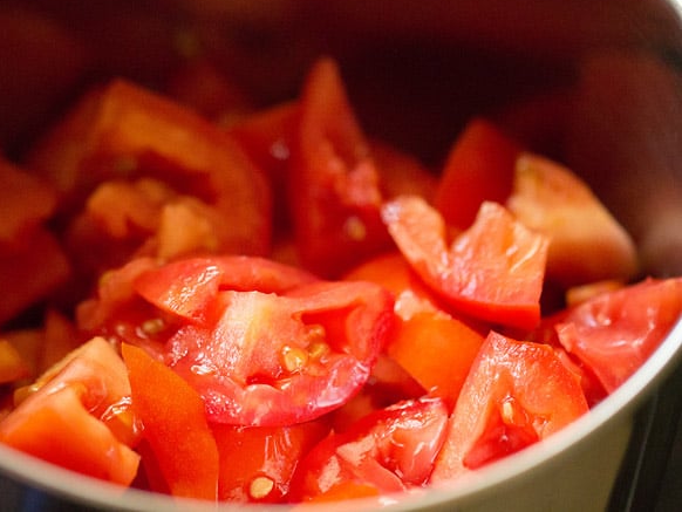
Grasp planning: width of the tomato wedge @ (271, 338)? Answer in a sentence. For the tomato wedge @ (271, 338), the width is 3.5cm.
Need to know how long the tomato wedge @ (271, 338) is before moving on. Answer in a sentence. Taking its longest dimension, the tomato wedge @ (271, 338) measures about 4.9cm.
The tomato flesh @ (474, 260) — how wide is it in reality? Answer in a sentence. The estimated width of the tomato flesh @ (474, 260) is 2.5cm.
